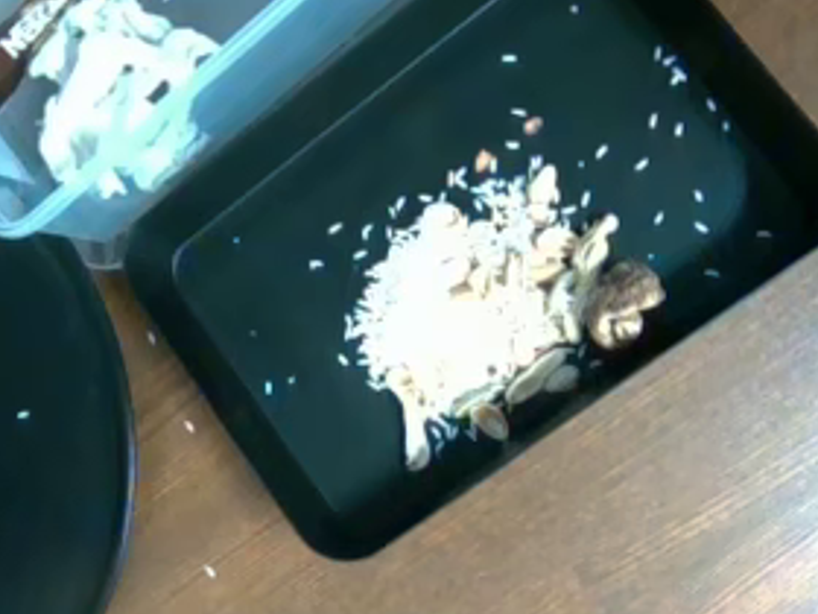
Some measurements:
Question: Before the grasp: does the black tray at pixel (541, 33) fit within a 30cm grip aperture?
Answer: yep

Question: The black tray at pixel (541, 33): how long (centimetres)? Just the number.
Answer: 28

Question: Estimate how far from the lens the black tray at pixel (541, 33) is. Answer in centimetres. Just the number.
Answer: 44

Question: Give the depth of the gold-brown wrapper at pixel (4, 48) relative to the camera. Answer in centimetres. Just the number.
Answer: 46

